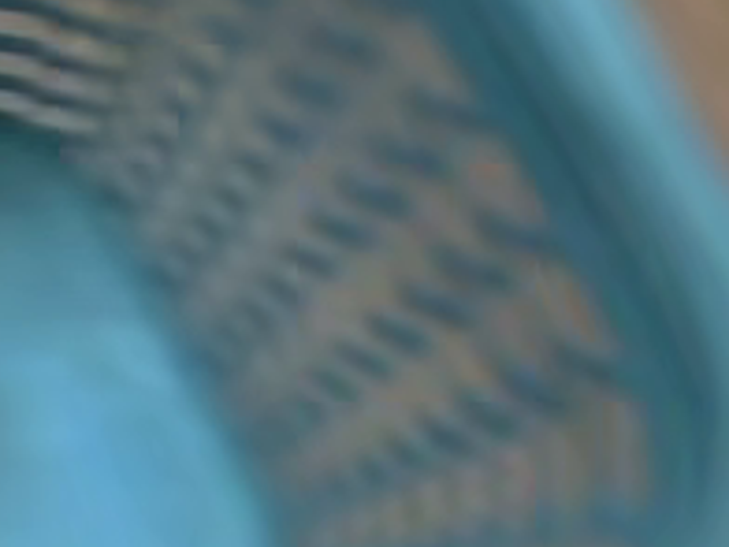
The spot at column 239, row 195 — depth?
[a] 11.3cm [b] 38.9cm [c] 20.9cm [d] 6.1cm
[b]
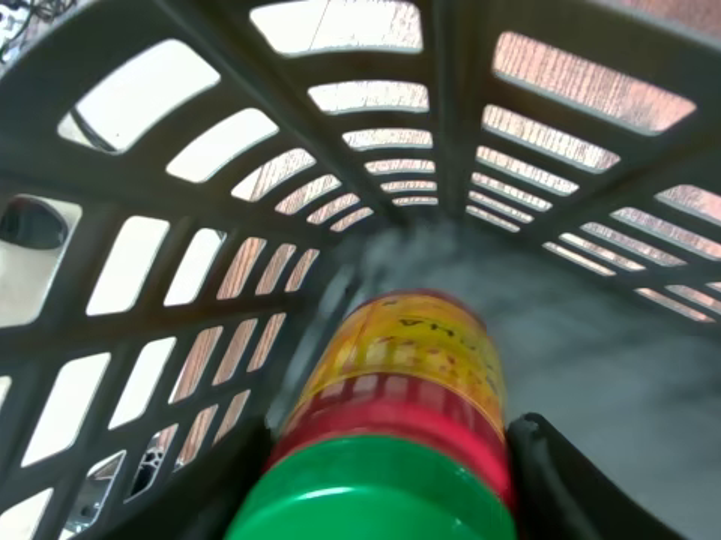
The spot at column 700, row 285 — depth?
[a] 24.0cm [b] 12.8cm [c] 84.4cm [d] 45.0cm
[b]
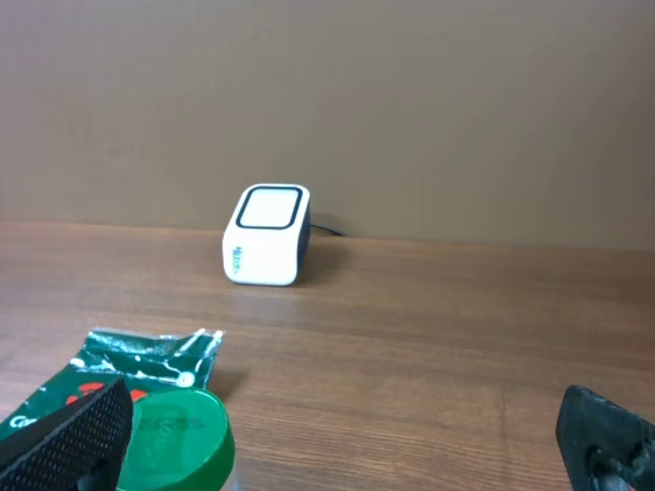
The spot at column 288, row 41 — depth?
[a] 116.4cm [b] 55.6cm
[b]
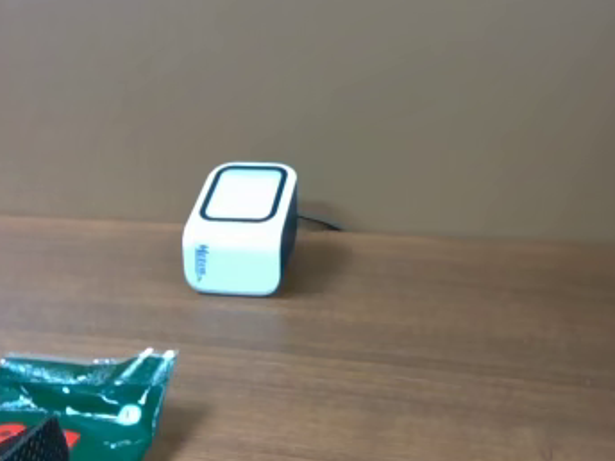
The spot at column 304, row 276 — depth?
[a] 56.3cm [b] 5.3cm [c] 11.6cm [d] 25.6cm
[a]
